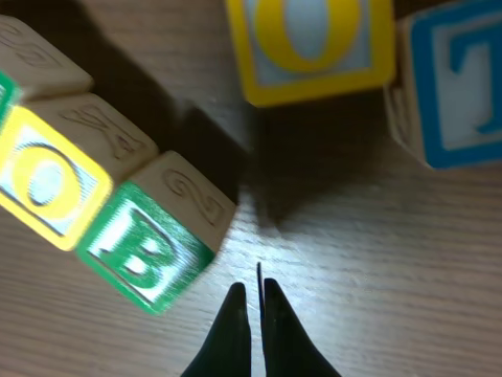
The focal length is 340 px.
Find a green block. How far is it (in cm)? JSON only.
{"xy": [138, 247], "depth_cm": 8.8}
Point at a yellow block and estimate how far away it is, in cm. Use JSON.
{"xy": [43, 179], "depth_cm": 8.6}
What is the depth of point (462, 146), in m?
0.067
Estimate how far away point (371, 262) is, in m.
0.111
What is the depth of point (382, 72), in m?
0.065
